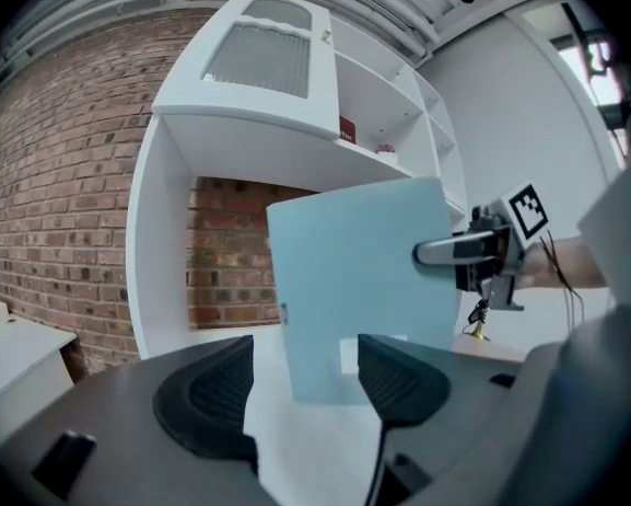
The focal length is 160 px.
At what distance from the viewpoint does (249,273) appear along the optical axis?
50.4 cm

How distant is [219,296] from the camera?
0.464 m

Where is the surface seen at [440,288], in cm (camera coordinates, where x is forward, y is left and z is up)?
(19.0, -16.5, -4.6)

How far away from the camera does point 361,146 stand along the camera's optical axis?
1.973ft

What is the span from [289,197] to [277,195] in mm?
43

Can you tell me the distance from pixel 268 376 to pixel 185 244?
1.288 ft

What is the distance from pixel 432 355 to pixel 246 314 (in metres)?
0.552

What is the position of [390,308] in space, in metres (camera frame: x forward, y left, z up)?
(0.203, -0.099, -0.072)

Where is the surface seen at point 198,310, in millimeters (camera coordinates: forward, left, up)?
(434, 365, -181)

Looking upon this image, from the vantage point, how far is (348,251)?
208 mm

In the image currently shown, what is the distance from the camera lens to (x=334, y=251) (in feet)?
0.693

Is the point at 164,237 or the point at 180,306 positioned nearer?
the point at 164,237

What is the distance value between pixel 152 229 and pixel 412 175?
1.825 feet

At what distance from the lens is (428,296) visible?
0.635 ft

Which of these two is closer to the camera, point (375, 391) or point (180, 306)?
point (375, 391)

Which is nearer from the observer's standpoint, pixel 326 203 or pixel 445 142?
pixel 326 203

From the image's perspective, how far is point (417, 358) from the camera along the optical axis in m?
0.050

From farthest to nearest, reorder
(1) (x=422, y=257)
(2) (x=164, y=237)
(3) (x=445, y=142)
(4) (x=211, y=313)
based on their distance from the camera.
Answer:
(3) (x=445, y=142) > (4) (x=211, y=313) > (2) (x=164, y=237) > (1) (x=422, y=257)

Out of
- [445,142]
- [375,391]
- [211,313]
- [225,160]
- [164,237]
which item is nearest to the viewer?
[375,391]

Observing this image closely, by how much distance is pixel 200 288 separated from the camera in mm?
438

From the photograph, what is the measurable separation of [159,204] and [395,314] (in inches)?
15.68

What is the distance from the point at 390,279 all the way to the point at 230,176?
0.454 metres

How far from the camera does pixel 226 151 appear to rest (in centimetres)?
27.9
